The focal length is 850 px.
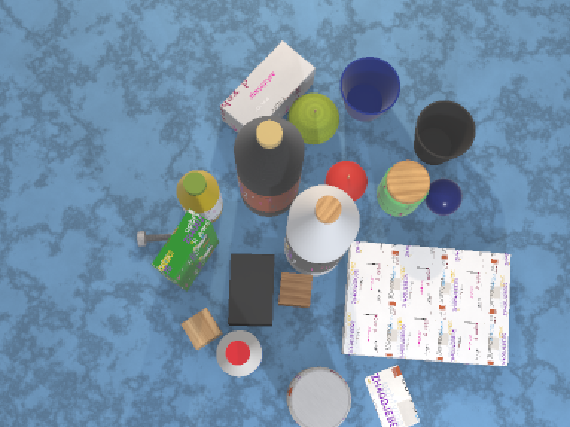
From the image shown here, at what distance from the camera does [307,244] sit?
3.339ft

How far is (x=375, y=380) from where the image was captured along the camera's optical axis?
4.035 ft

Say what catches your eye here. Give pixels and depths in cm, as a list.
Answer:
- jar [319, 399]: 112.1 cm
- bottle [238, 353]: 104.9 cm
- box [186, 250]: 107.8 cm

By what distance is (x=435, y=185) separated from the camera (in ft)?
4.051

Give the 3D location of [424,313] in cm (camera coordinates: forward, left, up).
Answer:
(121.6, -20.2, -14.4)

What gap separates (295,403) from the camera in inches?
44.06

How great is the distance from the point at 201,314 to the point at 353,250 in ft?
0.772

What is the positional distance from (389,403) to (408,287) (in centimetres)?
16.9

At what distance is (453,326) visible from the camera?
47.77 inches

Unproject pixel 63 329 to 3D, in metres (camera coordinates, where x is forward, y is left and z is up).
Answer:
(1.235, 0.317, -0.166)

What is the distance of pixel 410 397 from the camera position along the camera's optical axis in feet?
4.023

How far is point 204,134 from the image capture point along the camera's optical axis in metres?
1.291

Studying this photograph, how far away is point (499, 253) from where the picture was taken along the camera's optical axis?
4.047ft

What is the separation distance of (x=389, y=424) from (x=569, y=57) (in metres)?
0.640

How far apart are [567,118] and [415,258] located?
13.44 inches
